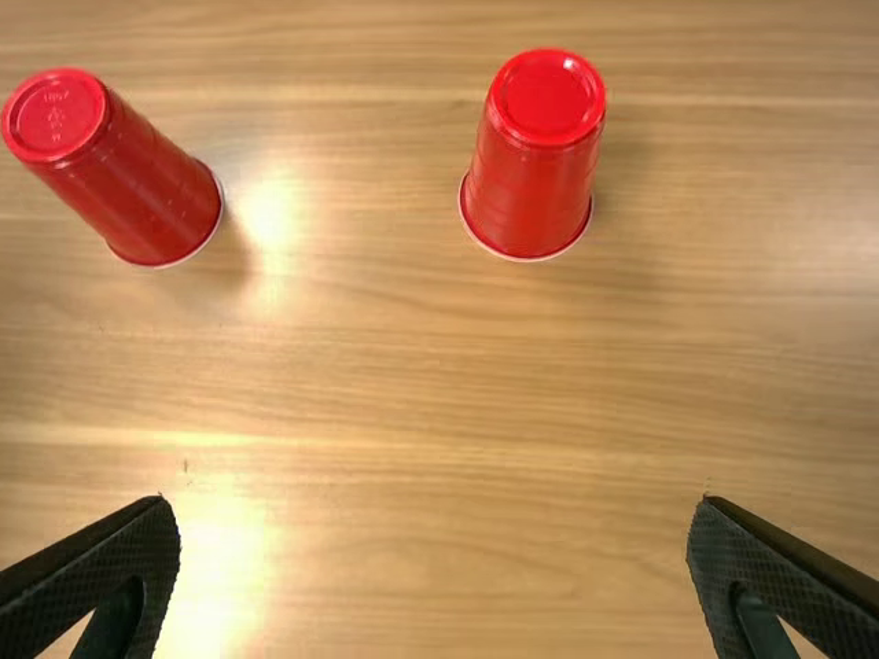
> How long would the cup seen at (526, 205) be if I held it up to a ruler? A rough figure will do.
Roughly 14cm
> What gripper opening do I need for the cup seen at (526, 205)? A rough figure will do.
Roughly 7cm
